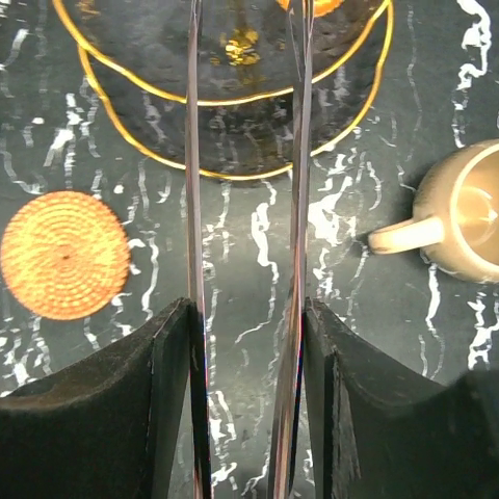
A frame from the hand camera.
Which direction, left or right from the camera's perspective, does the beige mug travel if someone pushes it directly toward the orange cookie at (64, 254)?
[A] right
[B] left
B

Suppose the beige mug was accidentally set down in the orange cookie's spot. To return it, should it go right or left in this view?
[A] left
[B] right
B

